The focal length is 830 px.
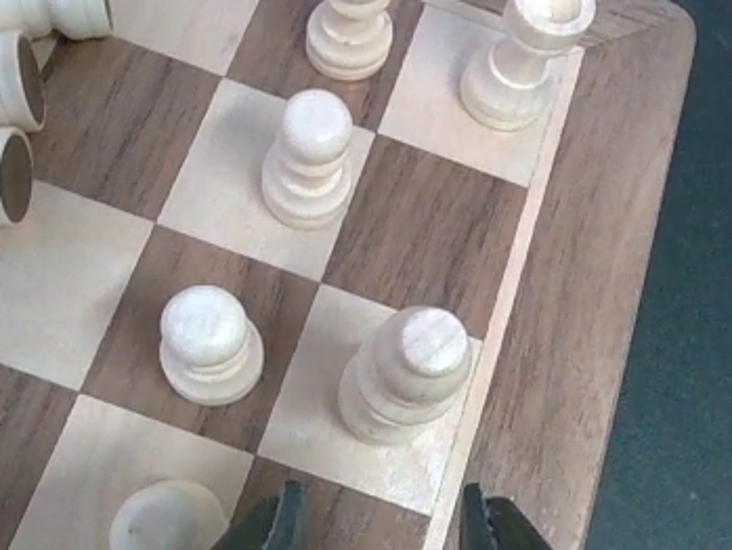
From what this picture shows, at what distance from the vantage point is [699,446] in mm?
166

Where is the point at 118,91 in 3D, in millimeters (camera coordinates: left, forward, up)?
(44, 146, 33)

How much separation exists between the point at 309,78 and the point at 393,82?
1.6 cm

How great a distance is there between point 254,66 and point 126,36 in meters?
0.024

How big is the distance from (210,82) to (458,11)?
0.166ft

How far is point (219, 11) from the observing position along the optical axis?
0.154m

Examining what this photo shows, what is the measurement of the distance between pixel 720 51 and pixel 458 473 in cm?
12.8

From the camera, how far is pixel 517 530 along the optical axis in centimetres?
8.0

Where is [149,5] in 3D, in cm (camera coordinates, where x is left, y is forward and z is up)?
(4.0, 15.2, 5.0)

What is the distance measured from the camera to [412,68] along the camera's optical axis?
0.155 meters

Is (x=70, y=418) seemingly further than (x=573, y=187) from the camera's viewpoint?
No

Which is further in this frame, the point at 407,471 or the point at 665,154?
the point at 665,154

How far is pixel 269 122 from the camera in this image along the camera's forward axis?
0.148m

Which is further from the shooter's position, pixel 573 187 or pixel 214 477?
pixel 573 187

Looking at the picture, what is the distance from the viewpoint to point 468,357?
3.92 inches

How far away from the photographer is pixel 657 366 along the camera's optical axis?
0.558ft

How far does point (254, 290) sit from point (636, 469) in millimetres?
84

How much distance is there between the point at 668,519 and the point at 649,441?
15mm

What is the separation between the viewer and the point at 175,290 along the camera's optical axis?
13.7cm

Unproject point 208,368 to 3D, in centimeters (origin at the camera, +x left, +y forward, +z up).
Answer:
(2.2, 11.5, -1.3)

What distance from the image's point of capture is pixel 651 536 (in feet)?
0.524
